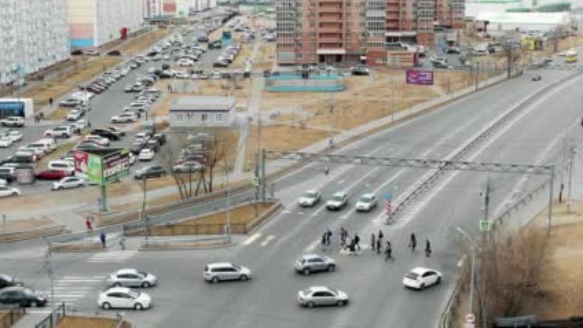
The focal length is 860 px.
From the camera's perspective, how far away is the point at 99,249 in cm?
4648

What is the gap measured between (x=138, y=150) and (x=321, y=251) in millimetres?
30923

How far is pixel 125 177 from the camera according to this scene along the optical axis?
205 feet

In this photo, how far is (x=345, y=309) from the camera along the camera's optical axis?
3749 centimetres

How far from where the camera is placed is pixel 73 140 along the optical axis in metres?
78.1

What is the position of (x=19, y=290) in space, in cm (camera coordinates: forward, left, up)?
(3804, 1202, -560)

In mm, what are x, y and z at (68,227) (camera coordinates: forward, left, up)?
(50079, 13002, -3681)

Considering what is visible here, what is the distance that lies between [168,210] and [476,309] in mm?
23329

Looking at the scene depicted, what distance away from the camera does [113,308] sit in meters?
37.5

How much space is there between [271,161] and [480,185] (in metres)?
17.0

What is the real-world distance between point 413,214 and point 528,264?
50.4 ft

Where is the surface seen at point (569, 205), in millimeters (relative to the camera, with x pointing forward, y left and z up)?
(53729, -17246, -2559)

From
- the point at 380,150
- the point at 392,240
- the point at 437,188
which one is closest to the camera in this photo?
the point at 392,240

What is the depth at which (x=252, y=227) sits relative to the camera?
49716mm

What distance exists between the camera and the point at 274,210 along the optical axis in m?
53.5

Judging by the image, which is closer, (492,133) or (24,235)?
(24,235)

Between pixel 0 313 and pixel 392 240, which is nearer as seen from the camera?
pixel 0 313

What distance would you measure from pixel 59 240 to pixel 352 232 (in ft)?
54.0

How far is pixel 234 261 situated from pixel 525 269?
48.2 feet

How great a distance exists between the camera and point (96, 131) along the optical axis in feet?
258

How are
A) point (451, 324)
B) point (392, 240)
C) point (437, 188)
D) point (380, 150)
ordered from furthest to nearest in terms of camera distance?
point (380, 150) → point (437, 188) → point (392, 240) → point (451, 324)

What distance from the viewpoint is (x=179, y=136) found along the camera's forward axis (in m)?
70.4

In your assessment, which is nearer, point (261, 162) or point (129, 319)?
point (129, 319)
